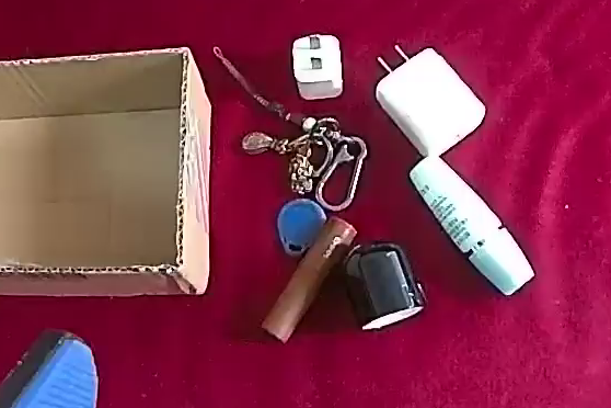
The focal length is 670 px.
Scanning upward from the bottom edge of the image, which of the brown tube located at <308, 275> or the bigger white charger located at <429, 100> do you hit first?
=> the brown tube
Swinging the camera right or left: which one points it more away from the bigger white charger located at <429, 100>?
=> left
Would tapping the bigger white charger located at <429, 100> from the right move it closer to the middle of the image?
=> yes
